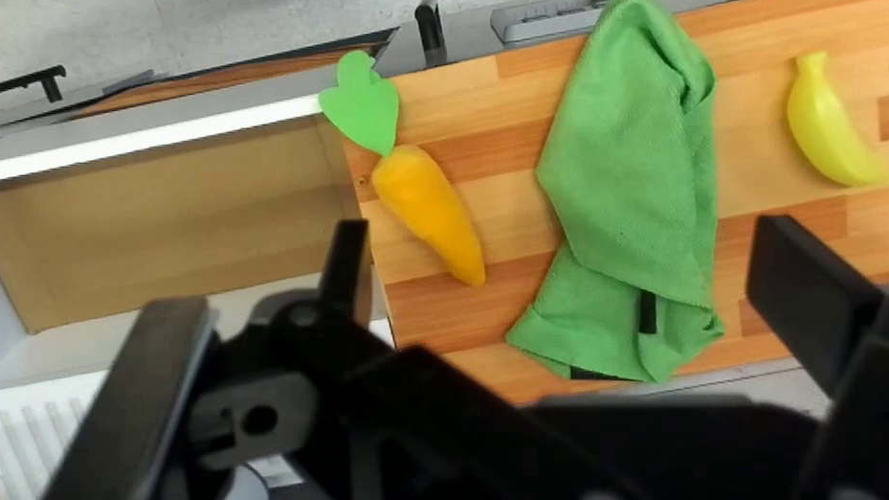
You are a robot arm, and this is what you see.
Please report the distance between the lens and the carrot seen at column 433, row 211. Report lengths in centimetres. 44.2 centimetres
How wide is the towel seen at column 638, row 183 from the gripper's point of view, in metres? 0.117 metres
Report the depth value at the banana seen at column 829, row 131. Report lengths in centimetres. 42.3 centimetres
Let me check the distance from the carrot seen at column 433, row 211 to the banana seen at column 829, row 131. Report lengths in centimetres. 24.5 centimetres
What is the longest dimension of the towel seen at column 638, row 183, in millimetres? 247 millimetres
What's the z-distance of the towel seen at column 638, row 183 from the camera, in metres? 0.444 metres
